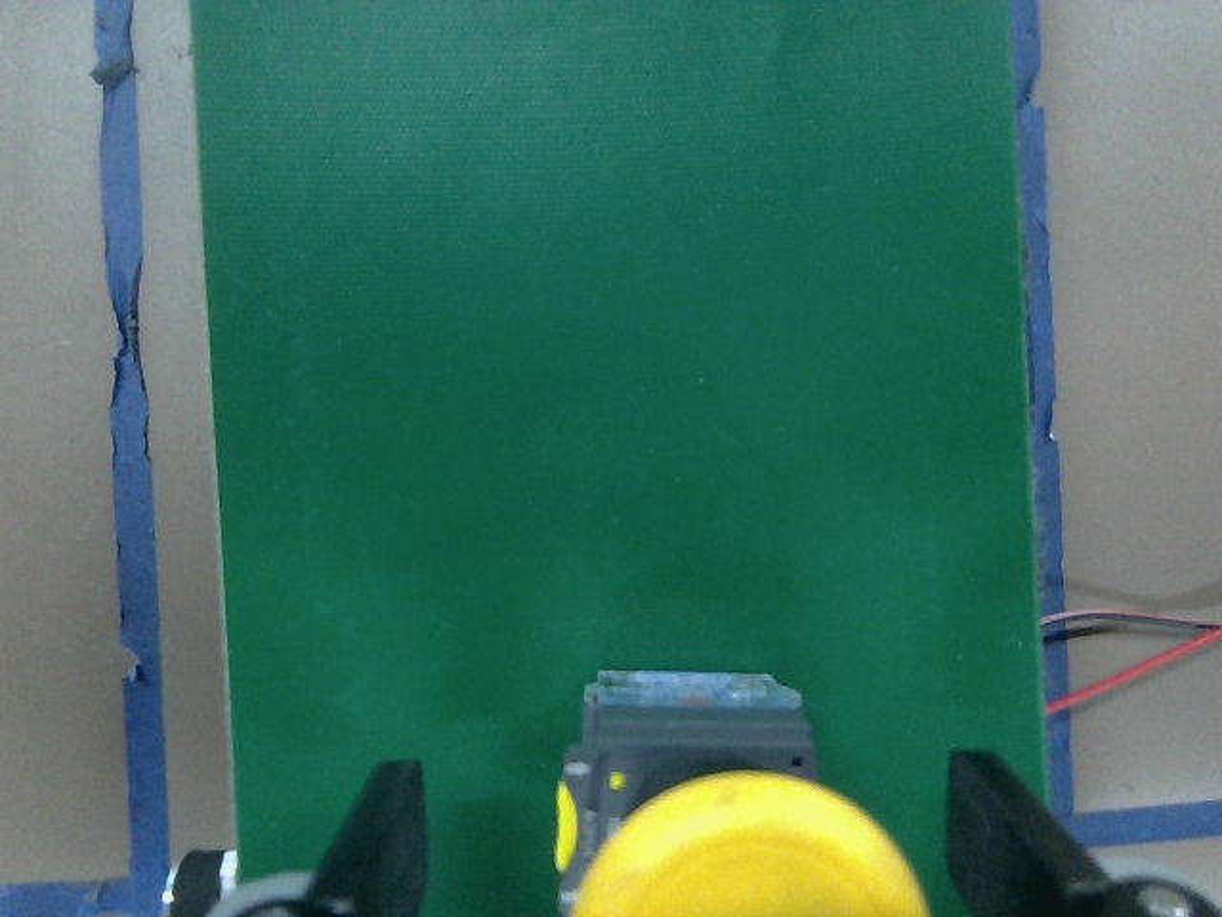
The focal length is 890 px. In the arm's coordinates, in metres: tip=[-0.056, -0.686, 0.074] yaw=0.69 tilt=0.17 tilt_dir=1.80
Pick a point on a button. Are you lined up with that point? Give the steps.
Button: pixel (747, 841)
Spot straight below the gripper: (681, 781)
Offset right in the image ≈ 0.004 m
Offset up in the image ≈ 0.003 m
Image right, in the arm's axes = (cos(yaw), sin(yaw)) = (cos(0.69), sin(0.69)) = (0.771, 0.637)
Image up, in the arm's axes = (-sin(yaw), cos(yaw)) = (-0.637, 0.771)
Move = offset right · image right + offset up · image up = 0.004 · (0.771, 0.637) + 0.003 · (-0.637, 0.771) = (0.001, 0.005) m
New position = tip + move = (-0.056, -0.686) + (0.001, 0.005) = (-0.055, -0.681) m
Distance to move = √(0.001² + 0.005²) = 0.005 m
Lined up (within 0.02 m)? 0.005 < 0.02, so yes
